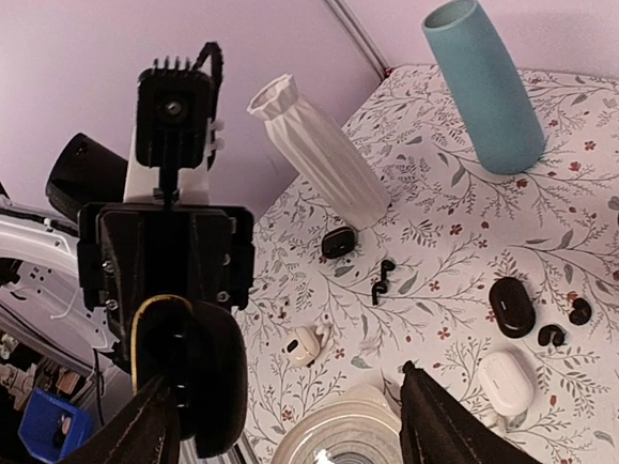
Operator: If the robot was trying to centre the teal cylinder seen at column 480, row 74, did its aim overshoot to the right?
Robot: no
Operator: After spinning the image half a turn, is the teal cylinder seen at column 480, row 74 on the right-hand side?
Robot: no
